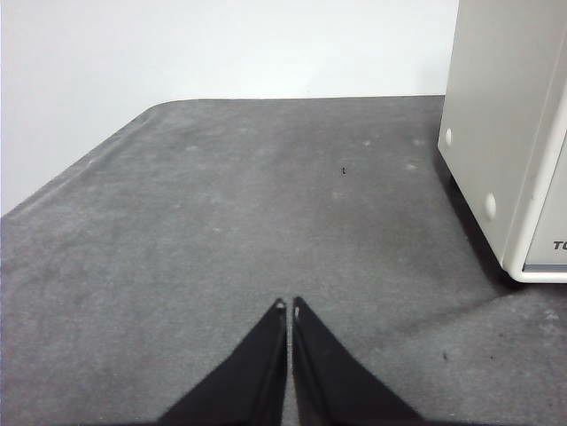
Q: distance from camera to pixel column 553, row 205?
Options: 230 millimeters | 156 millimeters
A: 230 millimeters
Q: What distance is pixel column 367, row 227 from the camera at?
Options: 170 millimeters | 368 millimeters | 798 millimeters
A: 368 millimeters
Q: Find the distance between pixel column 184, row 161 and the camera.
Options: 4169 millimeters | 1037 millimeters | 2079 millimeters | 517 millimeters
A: 517 millimeters
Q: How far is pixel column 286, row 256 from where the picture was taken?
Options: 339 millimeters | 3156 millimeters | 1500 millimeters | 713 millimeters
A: 339 millimeters
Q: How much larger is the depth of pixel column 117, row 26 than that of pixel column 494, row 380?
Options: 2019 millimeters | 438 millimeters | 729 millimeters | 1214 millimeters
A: 438 millimeters
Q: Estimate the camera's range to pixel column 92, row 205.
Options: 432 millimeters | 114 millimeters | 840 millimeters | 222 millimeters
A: 432 millimeters
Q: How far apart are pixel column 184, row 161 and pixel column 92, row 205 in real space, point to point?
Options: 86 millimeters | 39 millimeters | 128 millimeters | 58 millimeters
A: 128 millimeters
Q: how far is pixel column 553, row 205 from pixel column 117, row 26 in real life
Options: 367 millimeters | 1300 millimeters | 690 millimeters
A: 690 millimeters
